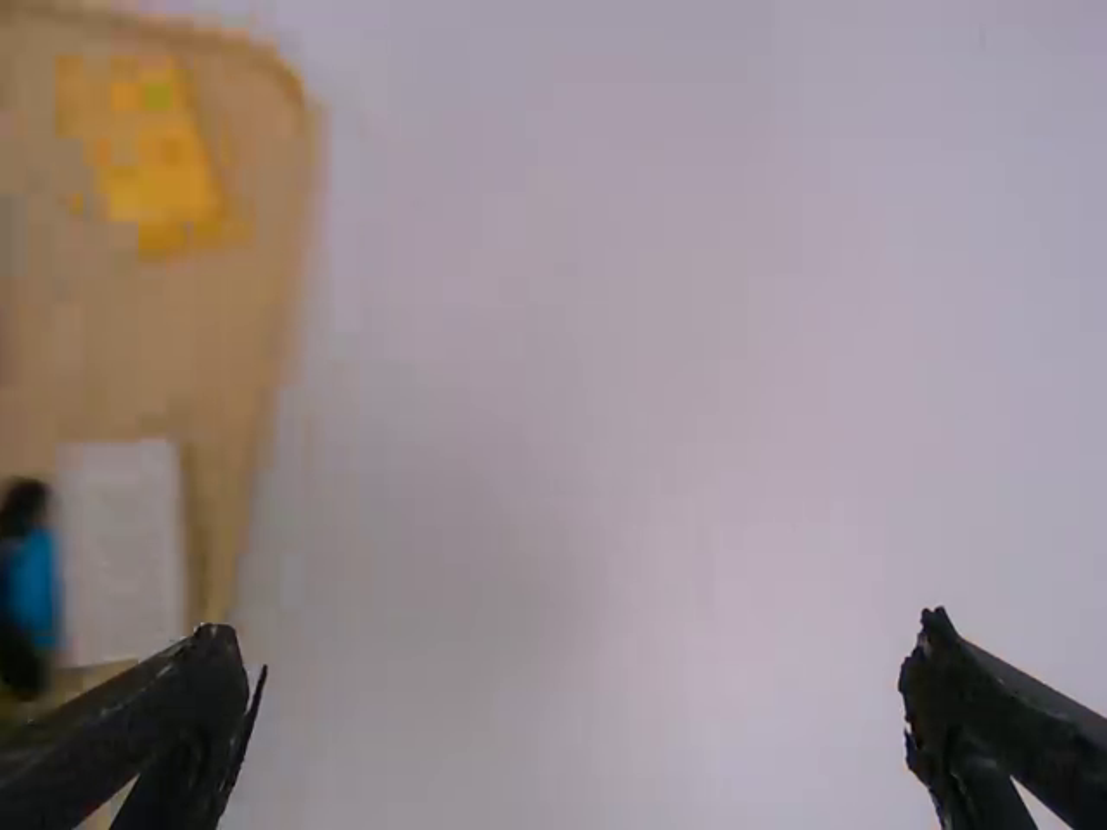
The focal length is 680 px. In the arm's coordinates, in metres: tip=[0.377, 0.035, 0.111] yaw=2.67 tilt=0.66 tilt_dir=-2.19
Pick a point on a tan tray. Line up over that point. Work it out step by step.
Tan tray: pixel (262, 331)
Going straight down, the gripper lands at: (523, 602)
Gap right in the image ≈ -0.091 m
Gap up in the image ≈ 0.091 m
Image right, in the arm's axes = (cos(yaw), sin(yaw)) = (cos(2.67), sin(2.67)) = (-0.891, 0.454)
Image up, in the arm's axes = (-sin(yaw), cos(yaw)) = (-0.454, -0.891)
Move = gap right * image right + gap up * image up = -0.091 * (-0.891, 0.454) + 0.091 * (-0.454, -0.891) = (0.040, -0.122) m
Goal = tip + move = (0.377, 0.035) + (0.040, -0.122) = (0.417, -0.087) m
Distance to move = sqrt(0.040^2 + (-0.122)^2) = 0.128 m
Lined up before the move (within 0.02 m)? 0.128 >= 0.02, so no
